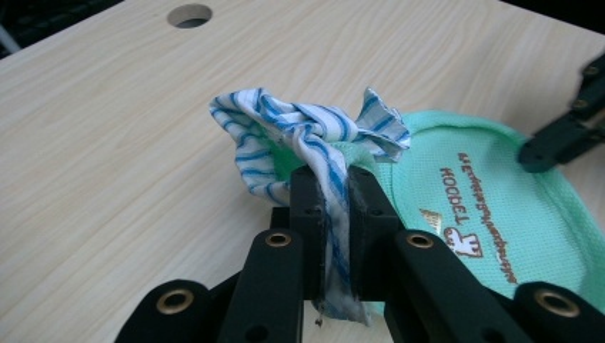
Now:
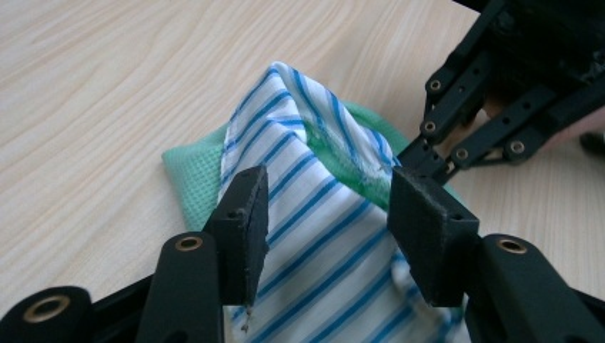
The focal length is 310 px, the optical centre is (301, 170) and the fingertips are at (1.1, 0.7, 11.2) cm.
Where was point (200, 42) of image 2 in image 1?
[328, 75]
